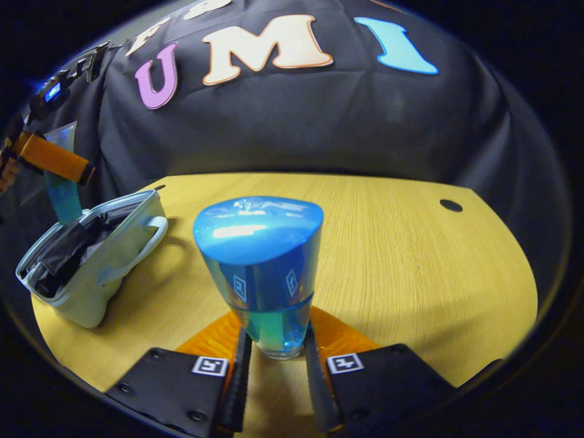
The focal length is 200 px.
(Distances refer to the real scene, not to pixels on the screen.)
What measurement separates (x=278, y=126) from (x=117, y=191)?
37.96 inches

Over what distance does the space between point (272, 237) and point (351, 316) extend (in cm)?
15.0

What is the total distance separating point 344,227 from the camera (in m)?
0.286

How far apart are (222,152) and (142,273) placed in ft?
1.630

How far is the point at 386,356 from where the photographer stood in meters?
0.058

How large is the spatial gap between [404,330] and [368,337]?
0.036 m

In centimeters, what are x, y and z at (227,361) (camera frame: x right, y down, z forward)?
(-2.6, 7.1, 5.9)

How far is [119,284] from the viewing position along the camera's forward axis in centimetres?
18.1

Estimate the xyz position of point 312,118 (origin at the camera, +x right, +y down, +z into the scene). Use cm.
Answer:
(6.0, -29.8, 44.8)

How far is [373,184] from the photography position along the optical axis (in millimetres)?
434

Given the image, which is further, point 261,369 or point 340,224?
point 340,224

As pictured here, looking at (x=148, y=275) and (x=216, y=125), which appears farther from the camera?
(x=216, y=125)

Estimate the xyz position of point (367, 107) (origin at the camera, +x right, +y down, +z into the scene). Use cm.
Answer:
(19.7, -32.1, 39.0)

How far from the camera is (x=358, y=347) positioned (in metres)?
0.076

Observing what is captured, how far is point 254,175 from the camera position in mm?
563

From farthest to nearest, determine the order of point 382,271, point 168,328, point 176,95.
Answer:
point 176,95 → point 382,271 → point 168,328

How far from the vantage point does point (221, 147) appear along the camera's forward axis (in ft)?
1.850

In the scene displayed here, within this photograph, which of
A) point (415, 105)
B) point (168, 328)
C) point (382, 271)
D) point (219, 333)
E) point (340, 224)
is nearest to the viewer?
point (219, 333)

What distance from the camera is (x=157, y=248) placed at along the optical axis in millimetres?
270

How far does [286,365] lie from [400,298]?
130 millimetres

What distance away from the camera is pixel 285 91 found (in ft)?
1.355

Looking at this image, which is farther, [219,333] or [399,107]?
[399,107]

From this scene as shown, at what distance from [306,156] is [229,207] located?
19.65 inches
